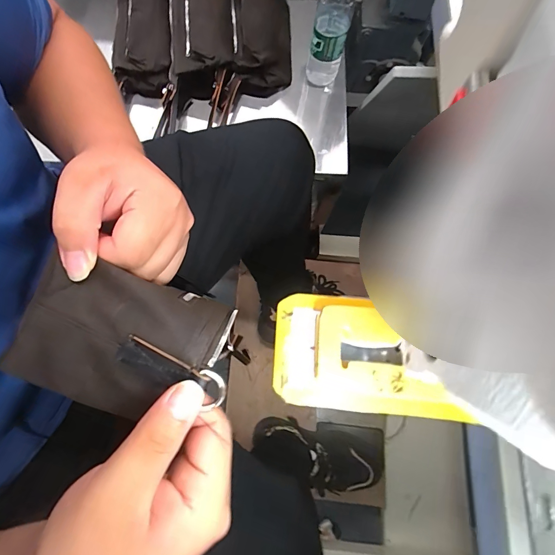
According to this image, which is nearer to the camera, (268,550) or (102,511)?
(102,511)

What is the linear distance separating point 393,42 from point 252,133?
1.511 feet

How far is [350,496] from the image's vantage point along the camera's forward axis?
87.6 centimetres

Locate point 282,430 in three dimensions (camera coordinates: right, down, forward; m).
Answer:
(0.006, 0.339, 0.824)

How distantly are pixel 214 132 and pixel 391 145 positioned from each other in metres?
0.801

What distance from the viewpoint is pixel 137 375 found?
0.202m

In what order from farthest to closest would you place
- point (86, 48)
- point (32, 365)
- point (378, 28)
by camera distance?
point (378, 28) → point (86, 48) → point (32, 365)

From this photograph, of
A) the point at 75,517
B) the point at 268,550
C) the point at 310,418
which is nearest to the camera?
the point at 75,517

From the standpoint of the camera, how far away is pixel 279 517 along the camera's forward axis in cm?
42.6

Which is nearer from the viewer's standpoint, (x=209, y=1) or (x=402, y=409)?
(x=402, y=409)

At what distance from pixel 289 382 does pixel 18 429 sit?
253mm

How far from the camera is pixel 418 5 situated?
2.194 ft

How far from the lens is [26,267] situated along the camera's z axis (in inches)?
11.12

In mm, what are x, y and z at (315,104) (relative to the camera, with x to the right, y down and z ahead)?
(75, -358, 737)

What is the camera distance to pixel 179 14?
680 mm

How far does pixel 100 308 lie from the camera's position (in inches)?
8.06

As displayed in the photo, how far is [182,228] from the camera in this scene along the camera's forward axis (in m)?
0.237

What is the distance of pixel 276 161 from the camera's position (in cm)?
60.9

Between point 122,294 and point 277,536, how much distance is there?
357 mm

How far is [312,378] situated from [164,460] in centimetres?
10.1

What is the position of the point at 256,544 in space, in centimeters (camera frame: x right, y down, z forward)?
(-2.6, 29.3, 41.0)

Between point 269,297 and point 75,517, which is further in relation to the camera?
point 269,297

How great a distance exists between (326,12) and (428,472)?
39.25 inches
